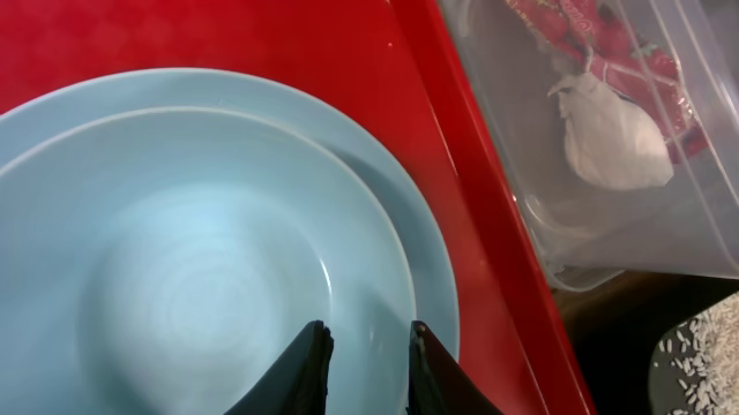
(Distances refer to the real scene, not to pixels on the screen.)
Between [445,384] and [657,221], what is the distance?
177 mm

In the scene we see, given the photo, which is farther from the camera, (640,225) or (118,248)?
(640,225)

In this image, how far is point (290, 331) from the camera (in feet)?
0.476

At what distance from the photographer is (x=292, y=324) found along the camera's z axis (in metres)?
0.145

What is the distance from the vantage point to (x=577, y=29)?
0.192 metres

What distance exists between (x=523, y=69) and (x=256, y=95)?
0.139 m

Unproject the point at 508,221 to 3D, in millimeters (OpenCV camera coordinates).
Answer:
(64, 6, 174)

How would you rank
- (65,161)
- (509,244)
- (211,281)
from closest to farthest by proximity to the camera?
(65,161), (211,281), (509,244)

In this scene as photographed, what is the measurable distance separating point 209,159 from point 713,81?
326mm

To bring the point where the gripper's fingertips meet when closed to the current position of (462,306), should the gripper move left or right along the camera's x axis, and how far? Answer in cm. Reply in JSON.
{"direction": "right", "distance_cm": 4.4}

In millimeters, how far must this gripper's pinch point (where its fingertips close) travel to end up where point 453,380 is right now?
35

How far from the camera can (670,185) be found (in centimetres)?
17.3

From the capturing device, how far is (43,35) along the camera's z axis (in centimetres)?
14.0

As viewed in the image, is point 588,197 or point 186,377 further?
point 588,197

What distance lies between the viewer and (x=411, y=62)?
187 millimetres

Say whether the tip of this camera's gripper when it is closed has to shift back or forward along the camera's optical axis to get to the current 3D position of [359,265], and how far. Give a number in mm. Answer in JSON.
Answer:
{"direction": "forward", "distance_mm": 49}

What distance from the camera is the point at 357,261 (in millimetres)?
145

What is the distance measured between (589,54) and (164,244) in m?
0.208

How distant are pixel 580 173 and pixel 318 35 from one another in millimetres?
145

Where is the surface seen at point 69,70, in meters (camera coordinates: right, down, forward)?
(-0.114, -0.053, 0.141)

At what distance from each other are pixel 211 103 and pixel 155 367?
9.9 centimetres

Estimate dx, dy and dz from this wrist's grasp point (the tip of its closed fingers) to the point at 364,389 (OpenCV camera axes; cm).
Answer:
(-0.1, 3.6, 4.9)

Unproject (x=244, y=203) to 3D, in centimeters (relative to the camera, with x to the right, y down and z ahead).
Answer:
(-4.9, -0.2, 14.5)

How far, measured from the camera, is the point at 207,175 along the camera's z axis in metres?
0.139

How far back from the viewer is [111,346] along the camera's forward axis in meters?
0.129

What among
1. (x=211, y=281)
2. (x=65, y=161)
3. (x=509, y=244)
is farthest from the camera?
(x=509, y=244)

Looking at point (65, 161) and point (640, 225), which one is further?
point (640, 225)
